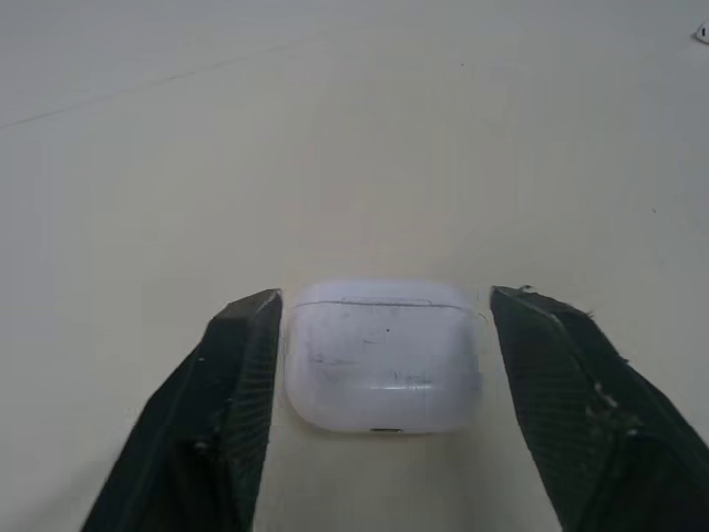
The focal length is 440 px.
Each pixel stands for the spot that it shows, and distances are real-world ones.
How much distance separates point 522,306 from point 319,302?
48 millimetres

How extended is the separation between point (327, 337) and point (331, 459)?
31 mm

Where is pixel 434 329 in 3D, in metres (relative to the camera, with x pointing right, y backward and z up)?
(0.019, -0.105, -0.015)

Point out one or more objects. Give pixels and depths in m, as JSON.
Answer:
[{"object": "earbud case", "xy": [381, 354], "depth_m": 0.102}]

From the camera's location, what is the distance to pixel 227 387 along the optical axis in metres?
0.065

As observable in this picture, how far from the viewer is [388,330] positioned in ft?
0.343

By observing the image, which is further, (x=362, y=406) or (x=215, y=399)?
(x=362, y=406)

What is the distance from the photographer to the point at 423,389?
0.325 feet

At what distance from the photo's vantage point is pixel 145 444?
60mm

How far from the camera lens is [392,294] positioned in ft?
0.361

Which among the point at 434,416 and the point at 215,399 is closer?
the point at 215,399

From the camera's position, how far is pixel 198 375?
0.067 m

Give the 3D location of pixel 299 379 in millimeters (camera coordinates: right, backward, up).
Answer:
(-13, -103, -27)

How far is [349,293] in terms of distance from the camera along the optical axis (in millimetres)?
110

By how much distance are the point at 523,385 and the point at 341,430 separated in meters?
0.043

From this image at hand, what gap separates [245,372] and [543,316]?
0.173 ft

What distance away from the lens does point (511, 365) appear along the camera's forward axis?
0.088 m
